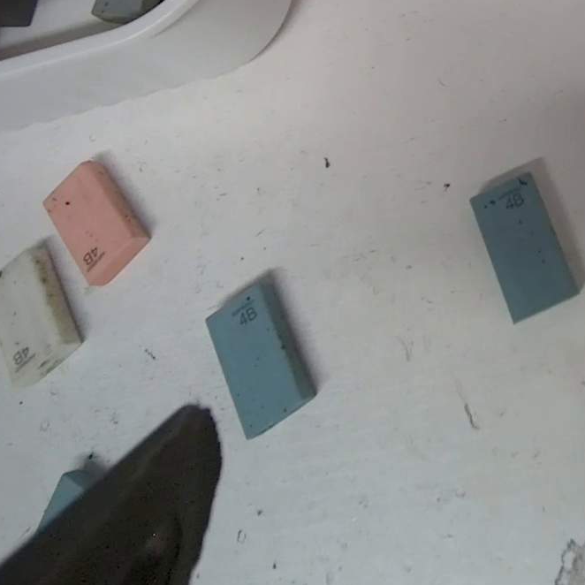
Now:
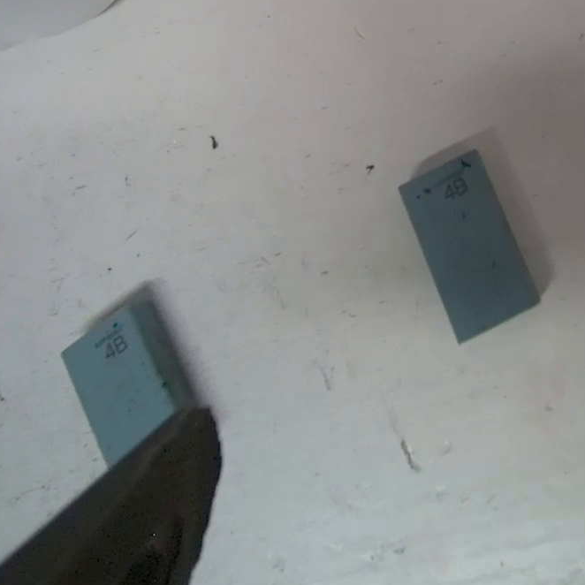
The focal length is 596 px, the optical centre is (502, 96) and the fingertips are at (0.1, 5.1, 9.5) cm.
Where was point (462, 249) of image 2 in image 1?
[518, 248]
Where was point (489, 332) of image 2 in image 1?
[538, 315]
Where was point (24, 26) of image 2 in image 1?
[194, 70]
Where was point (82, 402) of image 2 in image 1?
[220, 359]
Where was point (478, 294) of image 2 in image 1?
[530, 284]
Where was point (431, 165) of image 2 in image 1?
[495, 183]
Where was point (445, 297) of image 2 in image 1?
[504, 286]
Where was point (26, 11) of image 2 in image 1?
[202, 59]
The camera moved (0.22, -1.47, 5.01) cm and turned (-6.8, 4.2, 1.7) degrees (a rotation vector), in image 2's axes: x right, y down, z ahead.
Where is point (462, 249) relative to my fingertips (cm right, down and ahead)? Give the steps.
In image 1: (518, 248)
Lens distortion: small
Without the rotation = (518, 248) rotated by (6.8, -4.2, -1.7) degrees = (478, 175)
Disparity in y = 175 − 249 = -74 px
Pixels from centre = 175 − 96 = 79 px
Depth = (focal length × move down − pixels from centre × move ahead) ÷ disparity = (596 × (-1.47) − 79 × 5.01) ÷ (-74) = (-876.12 − 395.79) ÷ (-74) = -1271.91 ÷ (-74) = 17.2 cm
Right of the camera ≈ -1.1 cm
Down from the camera ≈ 4.1 cm
Offset = (right, down, depth) − fingertips = (-1.1, 4.1, 17.2) − (0.1, 5.1, 9.5) = (-1.2, -1.0, 7.7) cm
Would closing now pinch that exact spot? no
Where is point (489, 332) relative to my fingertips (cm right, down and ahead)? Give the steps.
In image 1: (538, 315)
Lens distortion: small
Without the rotation = (538, 315) rotated by (6.8, -4.2, -1.7) degrees = (499, 237)
Disparity in y = 237 − 332 = -95 px
Pixels from centre = 237 − 96 = 141 px
Depth = (focal length × move down − pixels from centre × move ahead) ÷ disparity = (596 × (-1.47) − 141 × 5.01) ÷ (-95) = (-876.12 − 706.41) ÷ (-95) = -1582.53 ÷ (-95) = 16.7 cm
Right of the camera ≈ -0.4 cm
Down from the camera ≈ 6.1 cm
Offset = (right, down, depth) − fingertips = (-0.4, 6.1, 16.7) − (0.1, 5.1, 9.5) = (-0.5, 1.0, 7.2) cm
Would closing now pinch that exact spot? no
